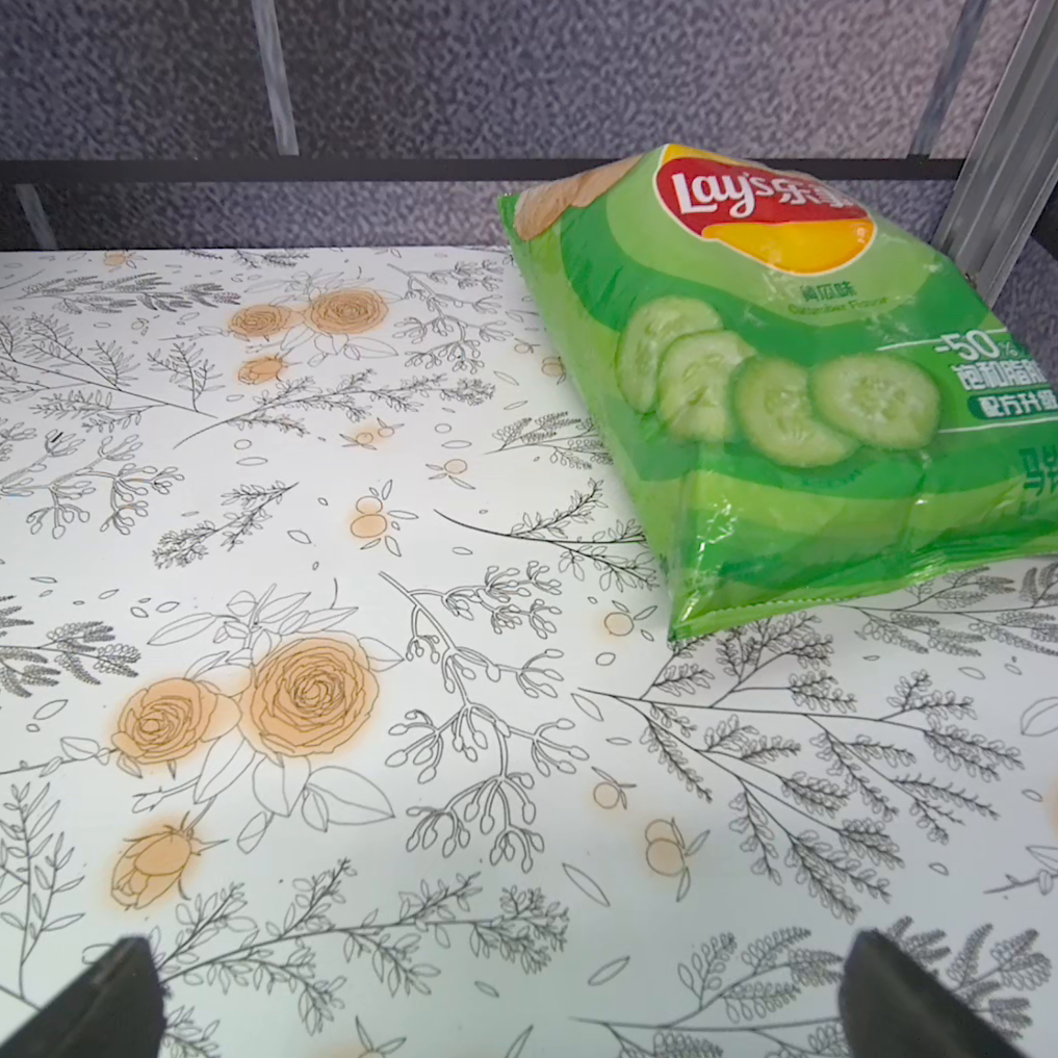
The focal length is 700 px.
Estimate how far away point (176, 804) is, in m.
0.188
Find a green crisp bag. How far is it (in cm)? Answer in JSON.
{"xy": [846, 445], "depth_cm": 19.9}
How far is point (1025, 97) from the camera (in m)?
0.372
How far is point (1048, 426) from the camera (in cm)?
21.4
